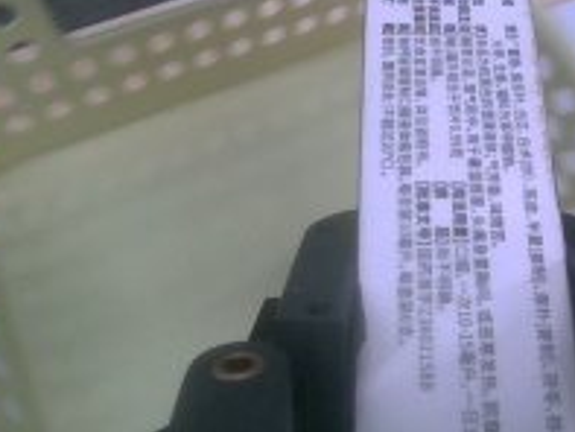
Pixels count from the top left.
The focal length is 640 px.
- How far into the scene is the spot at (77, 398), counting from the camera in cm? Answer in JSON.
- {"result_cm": 24}
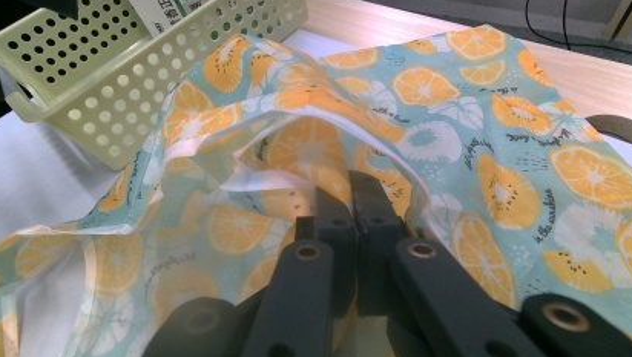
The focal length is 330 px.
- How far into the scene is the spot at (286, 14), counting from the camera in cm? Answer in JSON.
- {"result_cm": 36}
